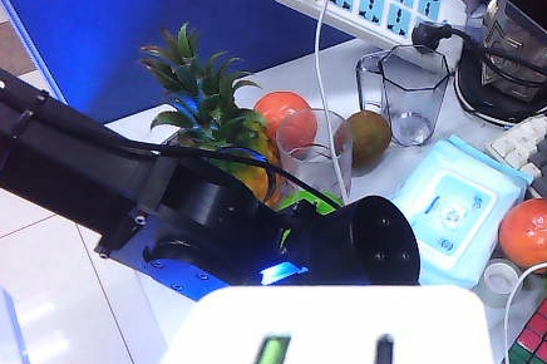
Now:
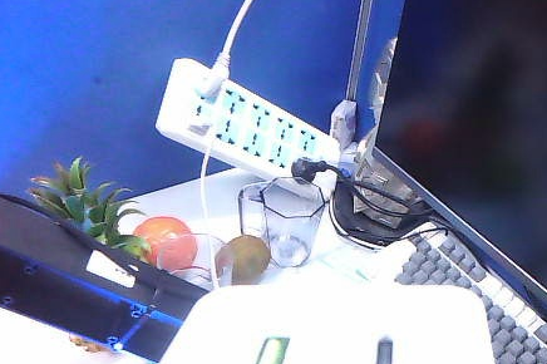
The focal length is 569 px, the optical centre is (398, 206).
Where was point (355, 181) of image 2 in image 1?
[484, 48]
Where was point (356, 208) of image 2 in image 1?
[485, 80]
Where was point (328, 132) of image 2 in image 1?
out of view
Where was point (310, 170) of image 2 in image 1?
[433, 36]
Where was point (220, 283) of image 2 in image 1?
[337, 164]
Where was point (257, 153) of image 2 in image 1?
[375, 19]
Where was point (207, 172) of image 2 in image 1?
[324, 44]
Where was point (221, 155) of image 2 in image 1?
[335, 21]
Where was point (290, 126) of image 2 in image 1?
out of view
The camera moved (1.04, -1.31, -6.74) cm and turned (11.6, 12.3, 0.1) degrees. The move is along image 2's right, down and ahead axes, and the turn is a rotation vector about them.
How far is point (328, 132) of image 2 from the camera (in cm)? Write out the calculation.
Match in image 1: out of view, so can't triangulate
Depth ~ 100.1 cm
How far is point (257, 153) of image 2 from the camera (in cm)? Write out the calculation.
Match in image 1: (375, 19)
Lens distortion: small
Without the rotation = (375, 19) rotated by (-11.6, -12.3, -0.1) degrees = (253, 137)
Disparity in y = 137 - 153 = -16 px
Pixels from centre = 137 - 206 = -69 px
Depth = (focal length * move down - pixels from centre * move ahead) / disparity = (569 * (-1.31) - (-69) * (-6.74)) / (-16) = (-745.39 - 465.06) / (-16) = -1210.45 / (-16) = 75.7 cm
